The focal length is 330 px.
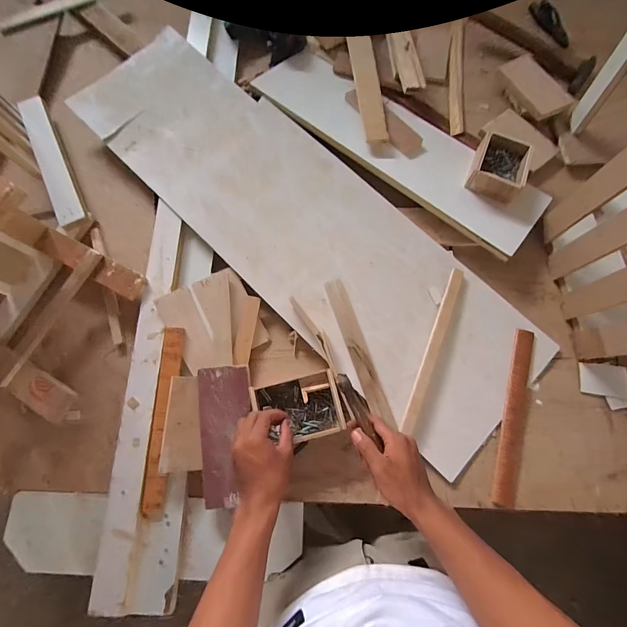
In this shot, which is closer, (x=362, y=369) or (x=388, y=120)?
(x=362, y=369)

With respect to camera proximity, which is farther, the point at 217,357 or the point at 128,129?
the point at 128,129

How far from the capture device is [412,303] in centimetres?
62.8

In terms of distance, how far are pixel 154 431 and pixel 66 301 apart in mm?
297

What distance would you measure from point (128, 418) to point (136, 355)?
0.347ft

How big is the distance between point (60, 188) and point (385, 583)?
874 mm

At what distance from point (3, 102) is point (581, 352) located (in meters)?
1.216

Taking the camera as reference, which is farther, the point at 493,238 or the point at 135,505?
the point at 493,238

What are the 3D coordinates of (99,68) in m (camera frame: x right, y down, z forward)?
(-0.522, -0.597, 0.808)

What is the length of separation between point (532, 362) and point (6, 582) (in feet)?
6.041

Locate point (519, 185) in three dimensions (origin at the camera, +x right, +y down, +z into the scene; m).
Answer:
(0.380, -0.237, 0.610)

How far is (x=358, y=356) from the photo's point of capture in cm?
59.2

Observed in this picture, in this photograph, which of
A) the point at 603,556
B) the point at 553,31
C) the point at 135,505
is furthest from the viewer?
the point at 603,556

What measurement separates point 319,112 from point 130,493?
805mm

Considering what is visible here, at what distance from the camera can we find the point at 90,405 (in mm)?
606

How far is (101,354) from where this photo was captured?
63.2cm

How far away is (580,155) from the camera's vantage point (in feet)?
2.321

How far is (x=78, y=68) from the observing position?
0.794 metres

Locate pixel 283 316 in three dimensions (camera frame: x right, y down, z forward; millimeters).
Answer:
(-55, 6, 609)

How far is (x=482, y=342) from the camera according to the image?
1.966ft

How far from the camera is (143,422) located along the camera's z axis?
0.559 meters

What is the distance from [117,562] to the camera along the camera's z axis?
0.507m

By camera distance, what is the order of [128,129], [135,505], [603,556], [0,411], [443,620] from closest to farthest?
[443,620] → [135,505] → [0,411] → [128,129] → [603,556]
